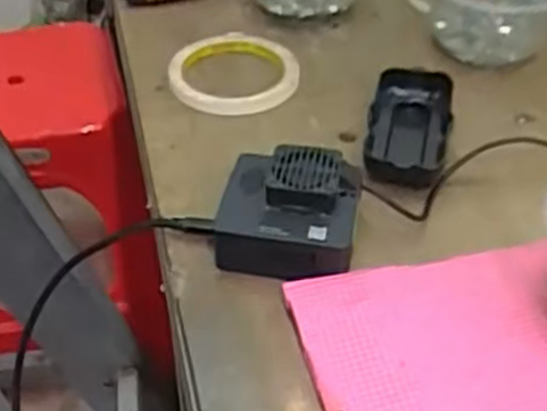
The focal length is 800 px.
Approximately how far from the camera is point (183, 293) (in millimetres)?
458

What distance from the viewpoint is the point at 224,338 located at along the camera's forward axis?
43.3 centimetres

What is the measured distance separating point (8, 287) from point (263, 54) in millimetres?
446

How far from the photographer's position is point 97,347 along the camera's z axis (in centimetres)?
104.2

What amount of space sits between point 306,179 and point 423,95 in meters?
0.159

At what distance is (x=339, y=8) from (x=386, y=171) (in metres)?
0.208

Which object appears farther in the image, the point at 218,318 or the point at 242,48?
the point at 242,48

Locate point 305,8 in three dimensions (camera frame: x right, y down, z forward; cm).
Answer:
(2.6, -15.9, 65.2)

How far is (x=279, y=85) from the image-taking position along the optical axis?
57.8 cm

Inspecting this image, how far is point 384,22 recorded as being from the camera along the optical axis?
2.185 ft

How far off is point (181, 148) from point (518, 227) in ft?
0.732

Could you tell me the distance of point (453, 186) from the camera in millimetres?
516

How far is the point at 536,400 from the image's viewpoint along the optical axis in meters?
0.388

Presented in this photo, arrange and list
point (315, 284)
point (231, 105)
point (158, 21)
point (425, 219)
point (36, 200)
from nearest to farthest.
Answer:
point (315, 284) → point (425, 219) → point (231, 105) → point (158, 21) → point (36, 200)

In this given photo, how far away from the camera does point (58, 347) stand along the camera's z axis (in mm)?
1044

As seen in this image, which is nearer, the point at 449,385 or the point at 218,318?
the point at 449,385

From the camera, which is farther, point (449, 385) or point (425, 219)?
point (425, 219)

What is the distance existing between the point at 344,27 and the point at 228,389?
1.121ft

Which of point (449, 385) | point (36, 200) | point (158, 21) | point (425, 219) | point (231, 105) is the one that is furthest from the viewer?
point (36, 200)

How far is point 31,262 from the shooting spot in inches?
33.34

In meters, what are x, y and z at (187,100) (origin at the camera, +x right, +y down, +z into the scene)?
(-0.062, -0.075, 0.572)

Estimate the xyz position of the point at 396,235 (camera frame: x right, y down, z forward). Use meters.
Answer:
(0.074, 0.018, 0.489)

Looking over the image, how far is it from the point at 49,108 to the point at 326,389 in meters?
0.725
